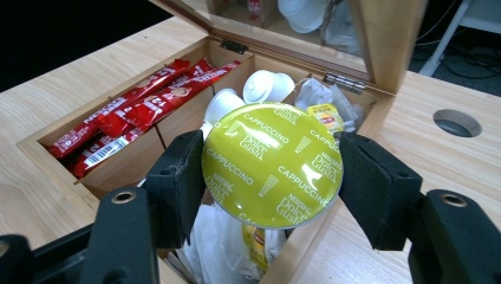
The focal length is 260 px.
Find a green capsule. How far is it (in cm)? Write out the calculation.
Position in the image: (272, 162)
Edges: (202, 165), (342, 165)
Size in pixels = 342 - 202 = 140 px
True size ~ 4.7 cm
Distance from the camera = focal length * true size / size in pixels = 260 * 4.7 / 140 = 8.7 cm
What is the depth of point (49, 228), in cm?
23.3
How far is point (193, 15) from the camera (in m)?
0.262
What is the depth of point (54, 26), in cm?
67.3
